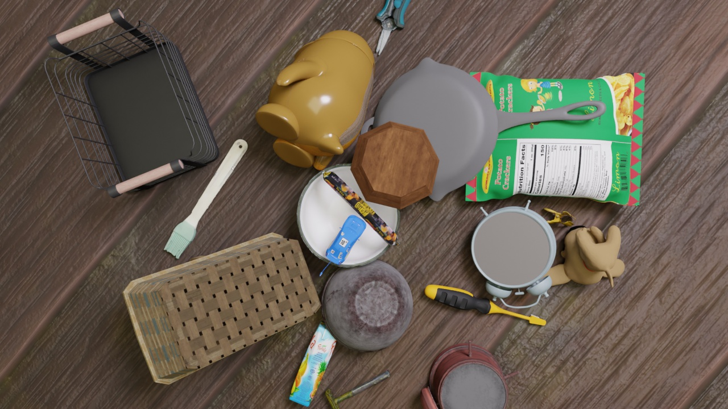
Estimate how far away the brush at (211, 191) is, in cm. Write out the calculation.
Opposite edges: (247, 142), (169, 253)
True size parallel to the image plane ≈ 21.7 cm
Apparent size = √((247 - 169)² + (253 - 142)²) = 136 px
Focal length ≈ 520 px
Distance = focal length × true size / apparent size = 520 × 21.7 / 136 = 83.0 cm
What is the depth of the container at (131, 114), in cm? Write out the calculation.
Opposite edges: (92, 19), (158, 183)
True size parallel to the image plane ≈ 26.5 cm
Apparent size = √((158 - 92)² + (183 - 19)²) = 177 px
Distance = focal length × true size / apparent size = 520 × 26.5 / 177 = 77.9 cm
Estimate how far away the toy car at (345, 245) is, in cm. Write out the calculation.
Opposite edges: (359, 217), (320, 276)
True size parallel to the image plane ≈ 10.1 cm
Apparent size = √((359 - 320)² + (276 - 217)²) = 71 px
Distance = focal length × true size / apparent size = 520 × 10.1 / 71 = 74.0 cm
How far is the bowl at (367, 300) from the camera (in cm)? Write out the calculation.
Opposite edges: (321, 305), (413, 305)
True size parallel to the image plane ≈ 13.7 cm
Apparent size = 413 - 321 = 92 px
Distance = focal length × true size / apparent size = 520 × 13.7 / 92 = 77.4 cm
